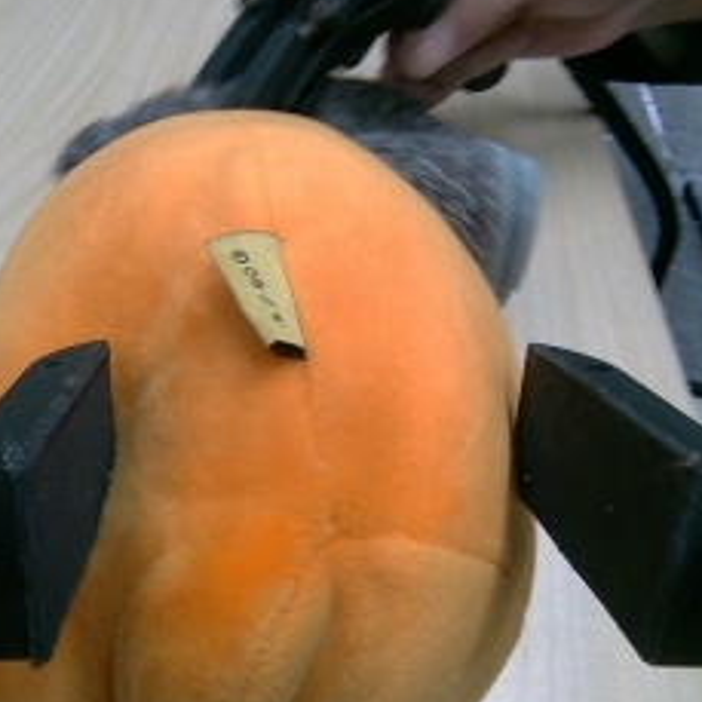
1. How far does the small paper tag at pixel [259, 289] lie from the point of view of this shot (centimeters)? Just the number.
9.0
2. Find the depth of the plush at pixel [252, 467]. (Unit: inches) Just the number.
3.5
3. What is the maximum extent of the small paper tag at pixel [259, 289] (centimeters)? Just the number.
2.0
